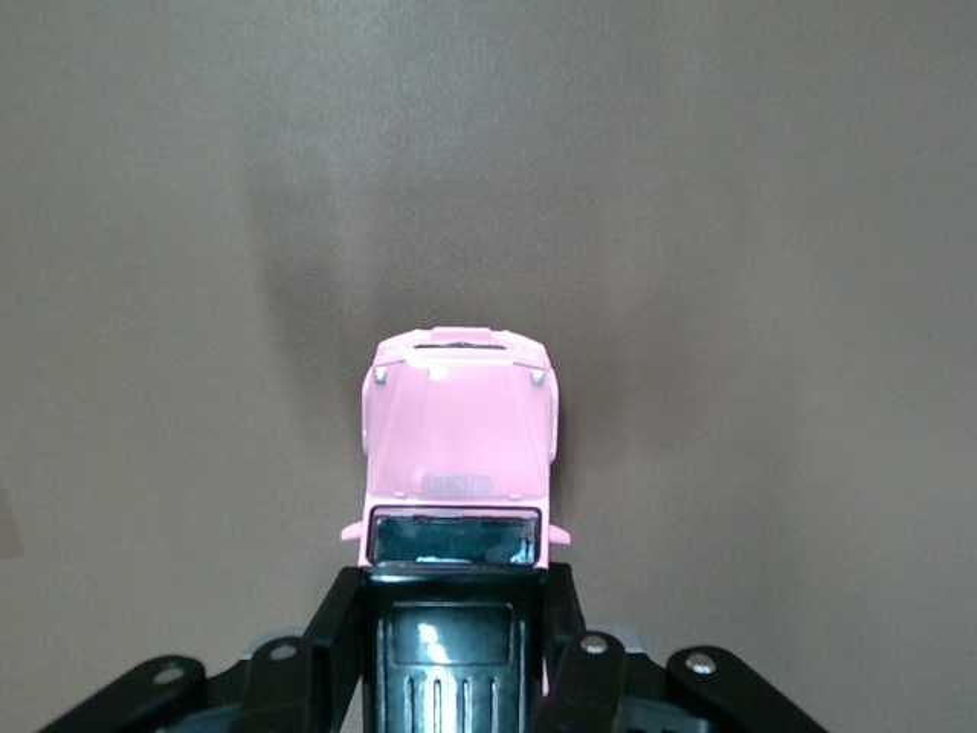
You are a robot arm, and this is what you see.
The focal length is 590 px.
How wide do my fingers need to spread to hold the pink jeep toy at <460, 400>? Tell me briefly.
=> For the pink jeep toy at <460, 400>, the width is 4.5 centimetres.
